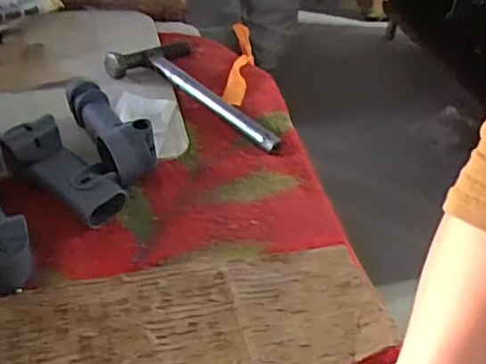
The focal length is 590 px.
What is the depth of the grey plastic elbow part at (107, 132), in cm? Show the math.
Opposite edges: (74, 79), (137, 180)
True size ≈ 14.0 cm
Apparent size = √((137 − 74)² + (180 − 79)²) = 119 px
Depth = focal length × true size / apparent size = 590 × 14.0 / 119 = 69.4 cm
